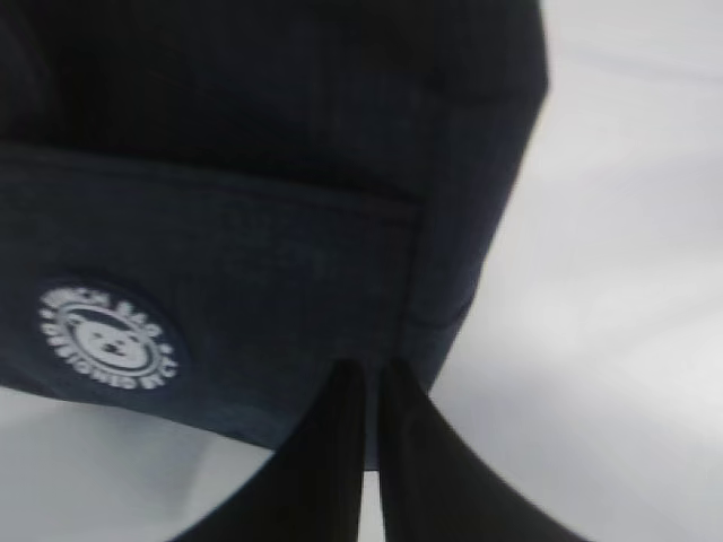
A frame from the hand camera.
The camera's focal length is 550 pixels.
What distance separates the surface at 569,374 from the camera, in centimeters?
22.2 centimeters.
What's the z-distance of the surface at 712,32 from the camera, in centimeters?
33.5 centimeters.
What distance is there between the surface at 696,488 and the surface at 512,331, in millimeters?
85 millimeters.
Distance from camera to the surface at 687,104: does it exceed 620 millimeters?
No.
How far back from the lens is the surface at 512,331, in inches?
9.0 inches.
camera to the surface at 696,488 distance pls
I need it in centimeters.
20.5 centimeters.
